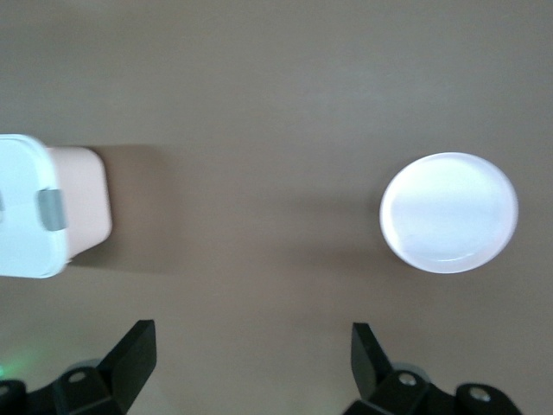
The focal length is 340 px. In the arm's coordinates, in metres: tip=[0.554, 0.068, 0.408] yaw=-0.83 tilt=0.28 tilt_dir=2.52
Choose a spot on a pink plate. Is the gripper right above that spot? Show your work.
Pink plate: at (448, 211)
Spot straight below the gripper: (337, 203)
Error right in the picture ≈ 0.170 m
Error up in the picture ≈ -0.007 m
Picture right, in the arm's axes = (cos(yaw), sin(yaw)) = (cos(-0.83), sin(-0.83)) = (0.675, -0.738)
Picture up, in the arm's axes = (-sin(yaw), cos(yaw)) = (0.738, 0.675)
Move = error right · picture right + error up · picture up = 0.170 · (0.675, -0.738) + (-0.007) · (0.738, 0.675) = (0.110, -0.130) m
New position = tip + move = (0.554, 0.068) + (0.110, -0.130) = (0.664, -0.062) m
Distance to move = √(0.110² + (-0.130)²) = 0.170 m
Lined up (within 0.02 m)? 0.170 ≥ 0.02, so no
